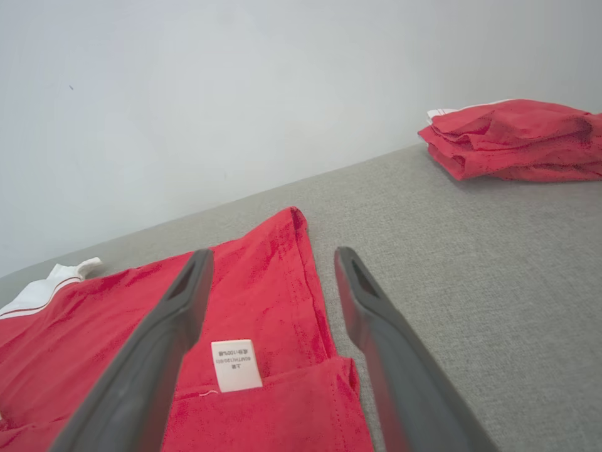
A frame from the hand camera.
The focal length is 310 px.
1. Need depth of the label at (x=237, y=366) from the camera. Reply in plain English.
Somewhere near 17.5 cm.
2. I'd like to know the distance between the label at (x=237, y=366) and the spot at pixel (x=20, y=69). Reply in plain English.
Estimated: 68.3 cm.
3. Tell me the distance from the viewpoint to the spot at pixel (x=222, y=105). Reply in plain English.
Close to 55.9 cm.
4. how about the spot at pixel (x=235, y=403), is it farther than 10 cm from the camera
Yes
5. What's the range from the camera to the spot at pixel (x=20, y=69)? Reply in plain English.
52.3 cm from the camera.
6. Between the spot at pixel (x=251, y=180) and the spot at pixel (x=253, y=358), what's closest to the camera? Reply in plain English.
The spot at pixel (x=253, y=358), by the look of it.
